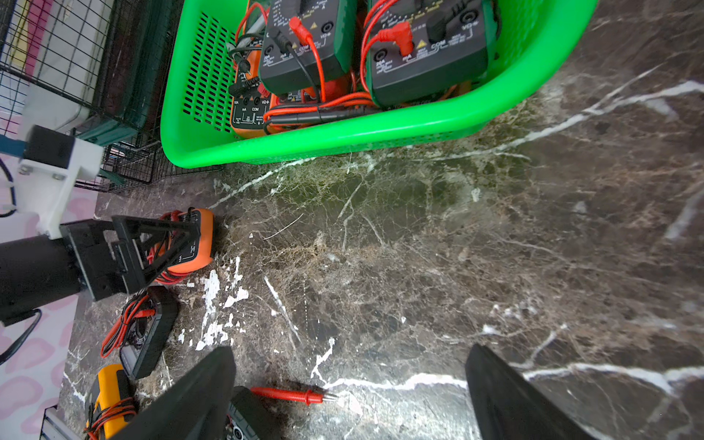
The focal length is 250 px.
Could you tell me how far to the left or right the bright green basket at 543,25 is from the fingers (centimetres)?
right: 9.5 cm
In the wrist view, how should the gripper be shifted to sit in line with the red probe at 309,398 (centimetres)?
left: 4.1 cm, then down: 16.8 cm
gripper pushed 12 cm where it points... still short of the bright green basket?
no
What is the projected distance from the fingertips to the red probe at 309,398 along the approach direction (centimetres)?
about 8.3 cm
